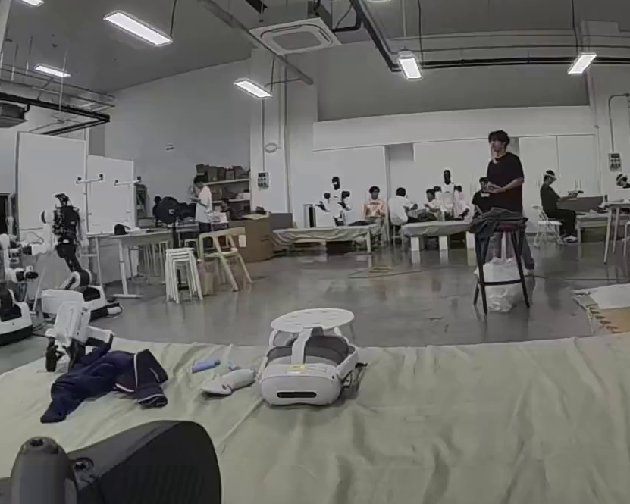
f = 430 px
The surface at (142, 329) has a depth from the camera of 3.5 m.
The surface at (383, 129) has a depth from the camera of 8.0 m.
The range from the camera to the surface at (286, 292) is 4.7 m.
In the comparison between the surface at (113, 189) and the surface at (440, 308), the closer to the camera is the surface at (440, 308).
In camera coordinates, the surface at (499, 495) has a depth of 0.4 m.
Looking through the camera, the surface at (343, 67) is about 8.3 m away.
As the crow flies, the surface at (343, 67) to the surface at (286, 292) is 5.6 m.
